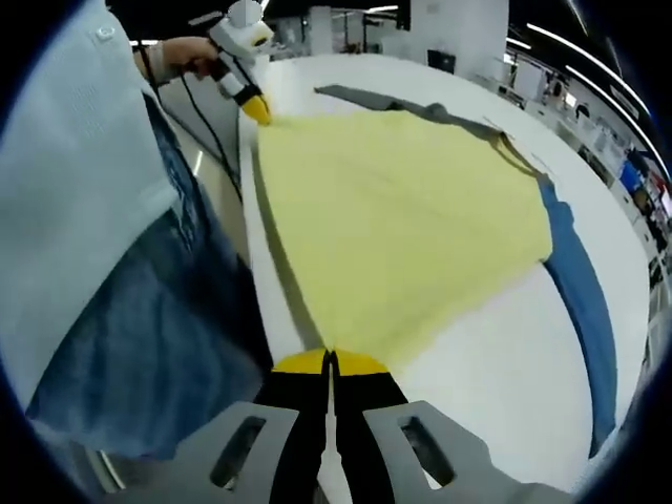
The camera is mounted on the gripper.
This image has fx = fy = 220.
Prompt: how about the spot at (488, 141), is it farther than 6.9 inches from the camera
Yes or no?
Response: Yes.

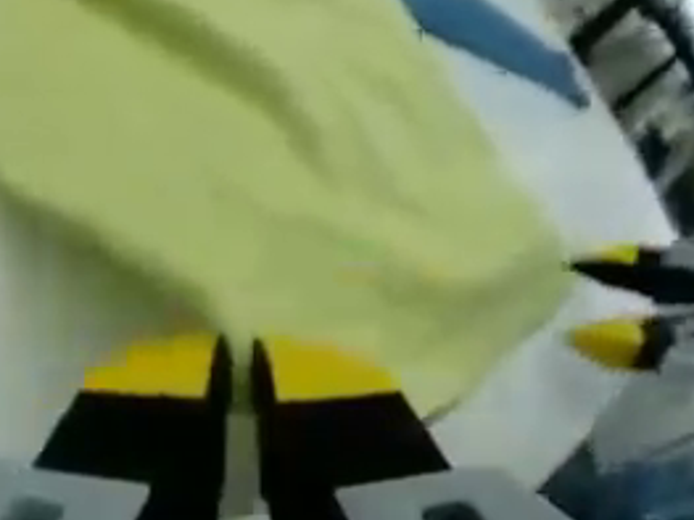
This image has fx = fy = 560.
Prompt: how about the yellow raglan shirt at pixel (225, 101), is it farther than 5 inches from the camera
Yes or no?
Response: Yes.

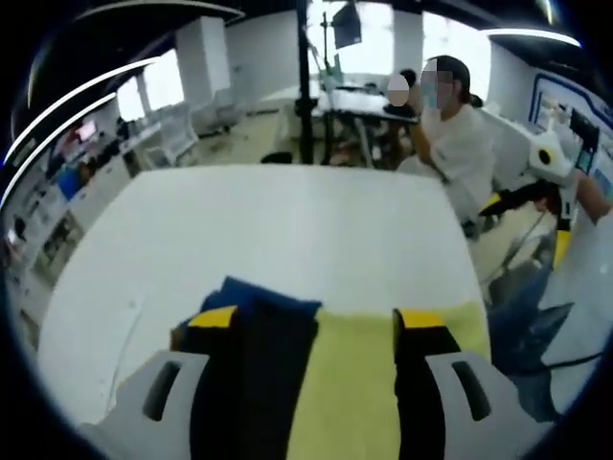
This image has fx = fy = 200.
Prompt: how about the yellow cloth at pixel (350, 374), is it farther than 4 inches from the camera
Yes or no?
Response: Yes.

